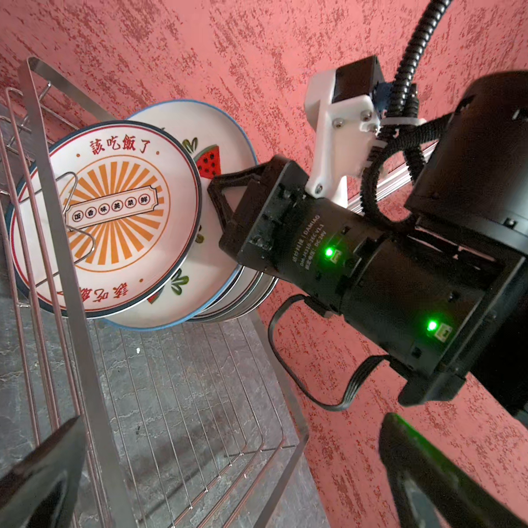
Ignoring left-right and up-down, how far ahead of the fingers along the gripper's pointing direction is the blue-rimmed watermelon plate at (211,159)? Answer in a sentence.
Ignoring sideways offset, the blue-rimmed watermelon plate at (211,159) is ahead of the fingertips along the gripper's pointing direction by 22.9 cm.

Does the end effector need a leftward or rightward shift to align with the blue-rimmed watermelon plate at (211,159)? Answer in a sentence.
Compared with the jaws, the blue-rimmed watermelon plate at (211,159) is off to the left.

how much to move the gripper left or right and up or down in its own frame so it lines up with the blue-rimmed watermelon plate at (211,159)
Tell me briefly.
Go 1.7 cm left and 4.3 cm up.

